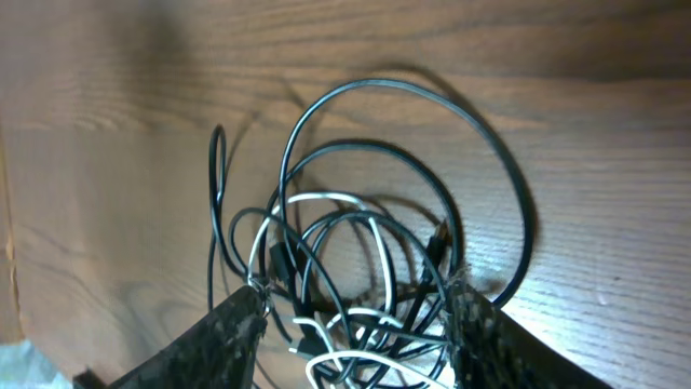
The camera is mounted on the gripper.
what's the real distance point (153, 297) to point (519, 331)
=> 44.1 centimeters
what's the real distance point (308, 285) to point (646, 332)
=> 18.8 centimeters
what's the real distance point (186, 119) to point (360, 69)
=> 19.8 centimeters
